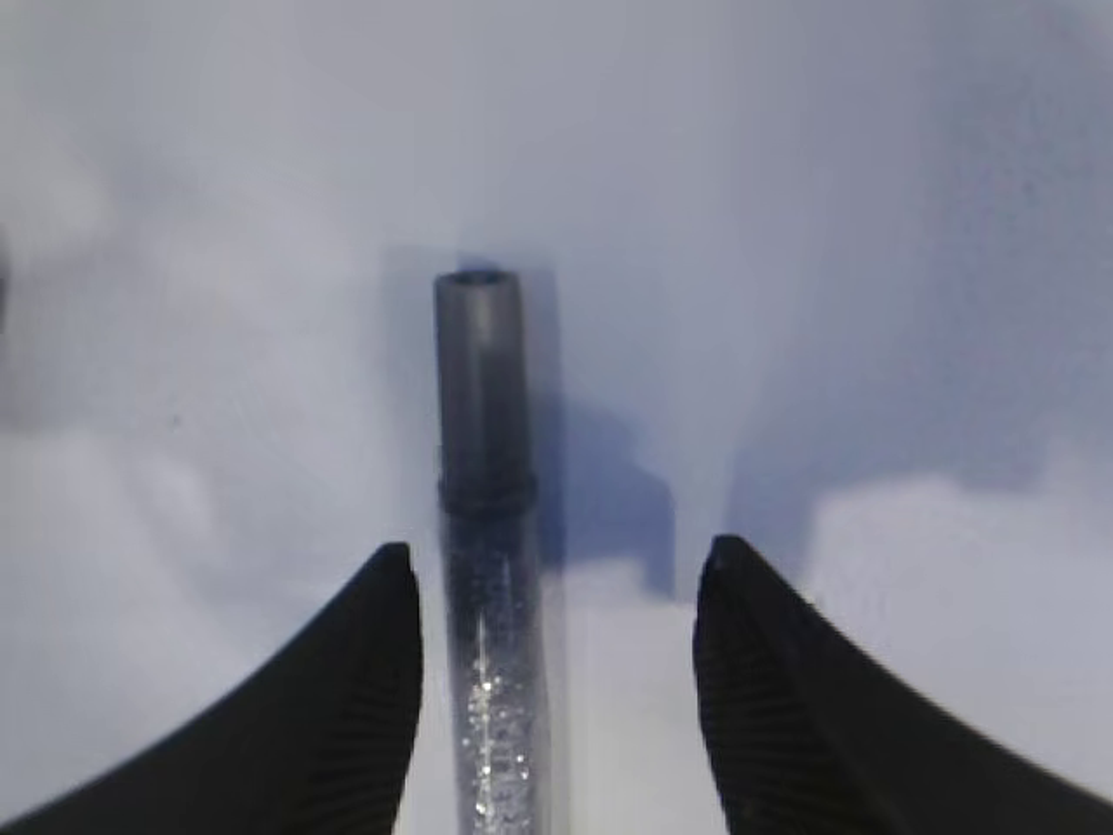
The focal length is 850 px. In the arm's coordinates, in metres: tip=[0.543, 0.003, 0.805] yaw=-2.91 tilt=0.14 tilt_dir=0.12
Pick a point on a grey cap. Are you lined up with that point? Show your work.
Grey cap: at (484, 392)
Going straight down, the gripper lands at: (552, 556)
Offset right in the image: about -0.009 m
Offset up in the image: about 0.026 m
Image right, in the arm's axes = (cos(yaw), sin(yaw)) = (cos(-2.91), sin(-2.91)) = (-0.973, -0.230)
Image up, in the arm's axes = (-sin(yaw), cos(yaw)) = (0.230, -0.973)
Move = offset right * image right + offset up * image up = -0.009 * (-0.973, -0.230) + 0.026 * (0.230, -0.973) = (0.015, -0.023) m
Goal = tip + move = (0.543, 0.003) + (0.015, -0.023) = (0.558, -0.020) m
Length of the move = sqrt(0.015^2 + (-0.023)^2) = 0.027 m
Lined up (within 0.02 m)? 0.027 >= 0.02, so no
